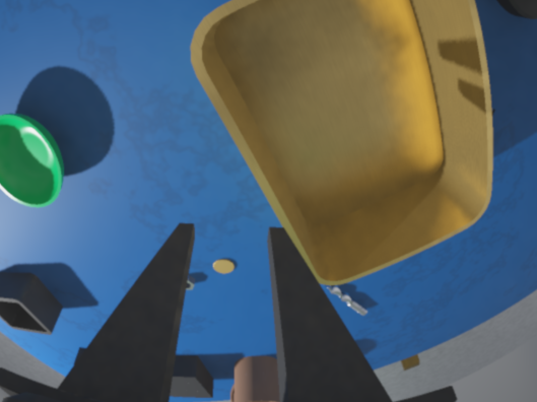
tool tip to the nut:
8 inches
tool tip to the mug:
15 inches
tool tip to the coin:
7 inches
